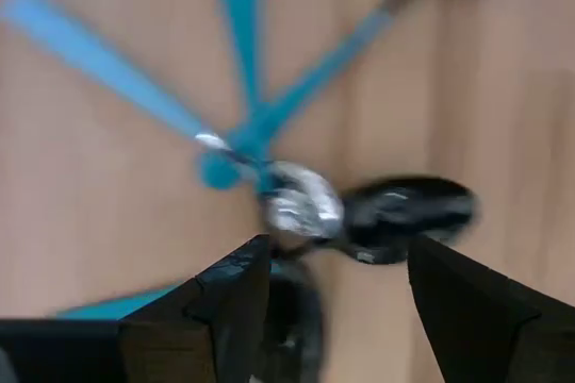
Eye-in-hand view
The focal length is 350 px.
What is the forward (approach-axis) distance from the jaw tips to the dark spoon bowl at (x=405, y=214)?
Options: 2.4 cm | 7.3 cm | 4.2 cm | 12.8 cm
4.2 cm

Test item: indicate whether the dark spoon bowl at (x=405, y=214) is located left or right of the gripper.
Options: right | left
right

